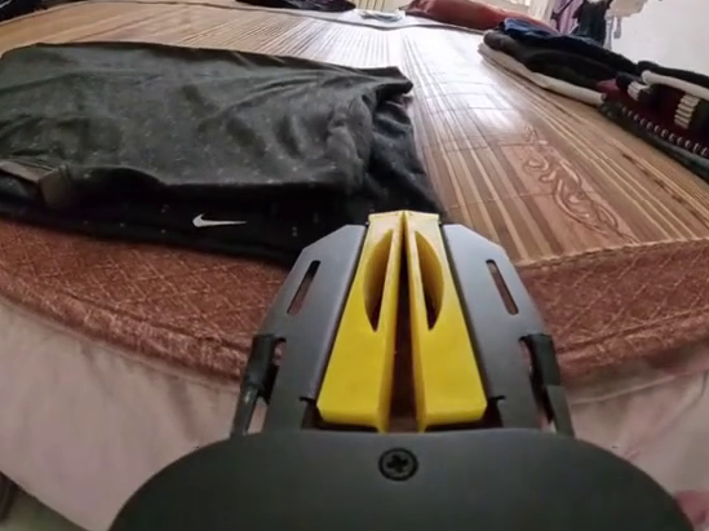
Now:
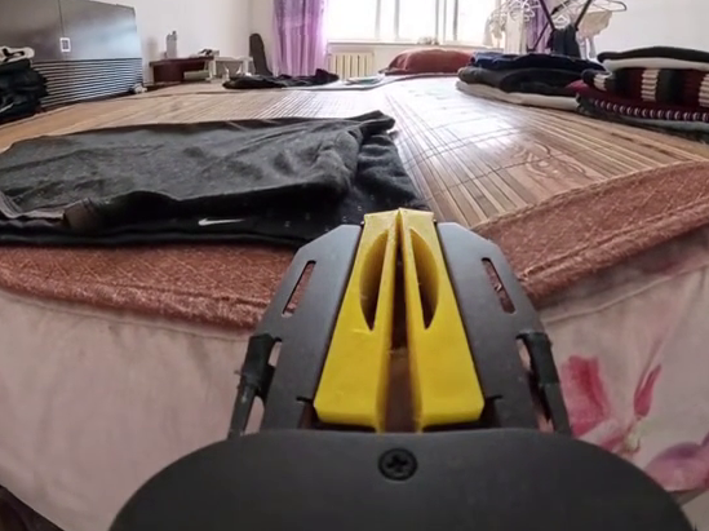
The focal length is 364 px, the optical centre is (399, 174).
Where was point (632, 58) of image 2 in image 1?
[673, 77]
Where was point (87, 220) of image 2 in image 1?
[62, 196]
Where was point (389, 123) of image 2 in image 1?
[405, 86]
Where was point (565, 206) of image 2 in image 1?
[594, 269]
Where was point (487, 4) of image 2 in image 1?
out of view
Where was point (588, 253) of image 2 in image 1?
[612, 344]
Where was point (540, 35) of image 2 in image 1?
[569, 2]
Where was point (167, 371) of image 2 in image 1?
[151, 419]
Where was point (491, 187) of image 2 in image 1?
[517, 220]
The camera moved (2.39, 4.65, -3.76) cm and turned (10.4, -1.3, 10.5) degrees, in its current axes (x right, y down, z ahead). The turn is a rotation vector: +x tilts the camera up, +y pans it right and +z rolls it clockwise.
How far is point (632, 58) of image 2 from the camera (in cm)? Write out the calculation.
Same point in image 1: (673, 77)
Lens distortion: too large to triangulate
Depth by eye ≈ 49.0 cm
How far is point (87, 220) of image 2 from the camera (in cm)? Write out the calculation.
Same point in image 1: (62, 196)
Lens distortion: too large to triangulate
Depth by eye ≈ 19.8 cm
